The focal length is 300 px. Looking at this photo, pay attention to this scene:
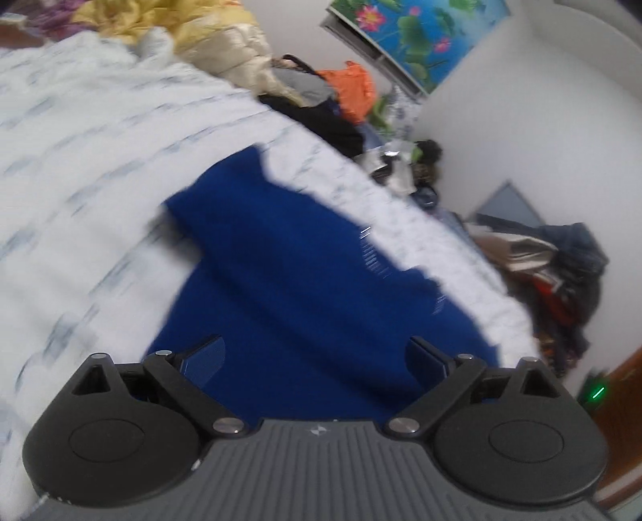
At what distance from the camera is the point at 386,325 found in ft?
0.94

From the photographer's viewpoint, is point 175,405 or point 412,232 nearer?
point 175,405

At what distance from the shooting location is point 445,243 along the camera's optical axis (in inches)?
28.42

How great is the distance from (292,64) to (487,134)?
2203mm

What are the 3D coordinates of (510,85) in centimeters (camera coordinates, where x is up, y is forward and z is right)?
(178.1, 202.1, 186.9)

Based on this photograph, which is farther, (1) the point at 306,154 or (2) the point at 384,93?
(2) the point at 384,93

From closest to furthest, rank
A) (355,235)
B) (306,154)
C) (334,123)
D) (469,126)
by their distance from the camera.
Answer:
(355,235) → (306,154) → (334,123) → (469,126)

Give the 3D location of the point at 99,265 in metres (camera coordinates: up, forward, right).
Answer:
(0.003, 0.146, -0.131)

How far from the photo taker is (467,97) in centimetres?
233.3

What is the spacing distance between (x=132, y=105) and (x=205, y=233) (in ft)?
0.73

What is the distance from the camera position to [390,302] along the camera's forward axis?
0.33 m

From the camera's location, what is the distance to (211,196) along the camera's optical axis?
0.777 feet

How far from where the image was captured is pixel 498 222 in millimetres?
1871

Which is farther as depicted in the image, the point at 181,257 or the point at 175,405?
the point at 181,257

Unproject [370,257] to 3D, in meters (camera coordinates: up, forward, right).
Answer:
(0.016, 0.368, 0.068)

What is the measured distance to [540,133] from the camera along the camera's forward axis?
1832 mm

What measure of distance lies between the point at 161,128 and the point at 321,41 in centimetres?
201.9

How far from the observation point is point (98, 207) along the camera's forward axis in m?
0.17

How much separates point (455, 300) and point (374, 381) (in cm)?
34.8

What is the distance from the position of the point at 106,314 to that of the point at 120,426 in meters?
0.11

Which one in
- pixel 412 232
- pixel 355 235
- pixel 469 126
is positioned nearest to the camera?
pixel 355 235

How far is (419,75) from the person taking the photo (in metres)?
2.06

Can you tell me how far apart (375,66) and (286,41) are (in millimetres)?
742
